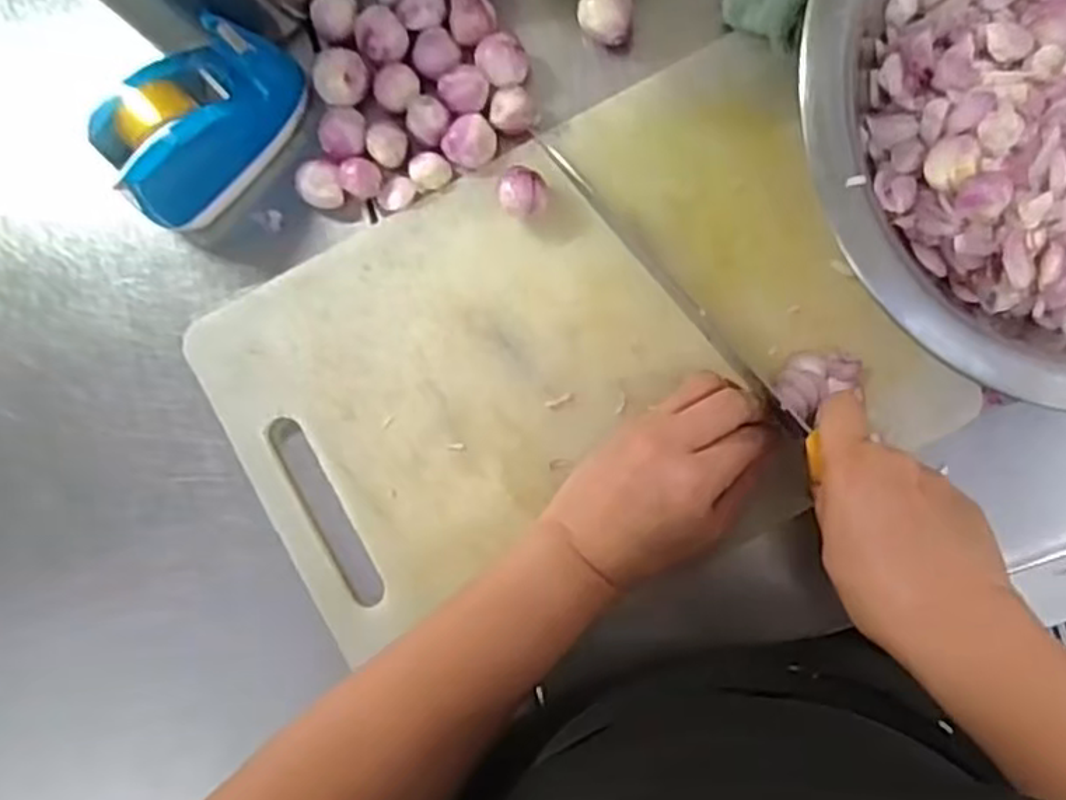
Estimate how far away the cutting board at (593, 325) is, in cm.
50.4
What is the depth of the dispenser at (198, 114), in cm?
47.4
